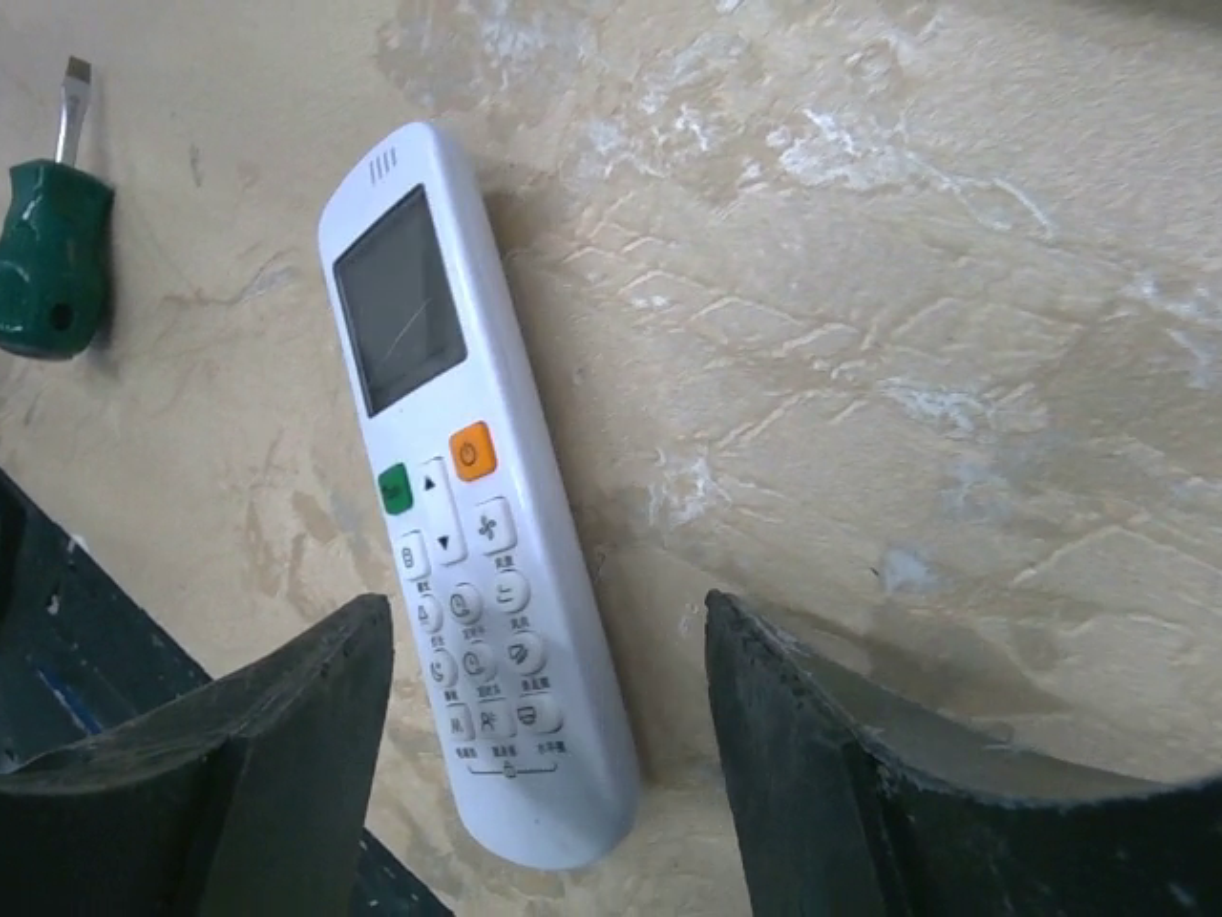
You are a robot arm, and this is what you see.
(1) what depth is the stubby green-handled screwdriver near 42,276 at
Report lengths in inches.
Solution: 9.8 in
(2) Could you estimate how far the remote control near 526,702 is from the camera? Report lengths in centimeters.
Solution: 15.1 cm
